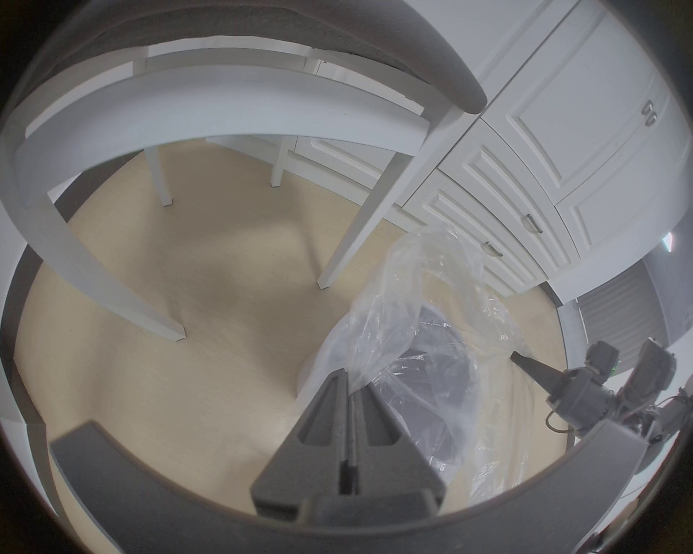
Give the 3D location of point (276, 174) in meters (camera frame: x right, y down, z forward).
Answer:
(-0.211, -0.313, 0.501)

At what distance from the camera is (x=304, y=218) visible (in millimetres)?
527

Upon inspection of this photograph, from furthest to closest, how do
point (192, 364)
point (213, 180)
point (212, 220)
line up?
point (213, 180) → point (212, 220) → point (192, 364)

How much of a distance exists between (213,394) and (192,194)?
513 millimetres

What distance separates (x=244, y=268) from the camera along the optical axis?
39.3 cm

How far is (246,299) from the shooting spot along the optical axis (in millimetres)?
367

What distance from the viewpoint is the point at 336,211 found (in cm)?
59.2

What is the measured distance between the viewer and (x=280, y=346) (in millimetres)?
354

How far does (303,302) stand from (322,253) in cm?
14.9

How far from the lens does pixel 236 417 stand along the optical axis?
261 mm

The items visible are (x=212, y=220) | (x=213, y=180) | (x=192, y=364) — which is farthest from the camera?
(x=213, y=180)

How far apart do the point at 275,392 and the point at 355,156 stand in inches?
24.85

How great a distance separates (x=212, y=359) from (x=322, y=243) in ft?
1.253

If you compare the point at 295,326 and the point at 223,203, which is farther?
the point at 223,203

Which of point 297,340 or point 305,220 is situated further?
point 305,220

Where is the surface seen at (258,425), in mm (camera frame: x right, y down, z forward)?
(-162, 273, 269)

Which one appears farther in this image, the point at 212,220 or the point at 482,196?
the point at 482,196

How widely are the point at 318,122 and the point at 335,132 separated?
16 mm

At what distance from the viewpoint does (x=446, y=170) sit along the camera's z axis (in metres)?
0.451

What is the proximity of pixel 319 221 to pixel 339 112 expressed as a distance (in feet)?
1.515

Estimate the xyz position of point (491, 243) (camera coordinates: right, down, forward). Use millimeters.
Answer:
(554, -132, 600)

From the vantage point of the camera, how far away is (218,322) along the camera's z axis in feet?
1.065

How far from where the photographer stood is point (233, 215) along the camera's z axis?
43.8 centimetres
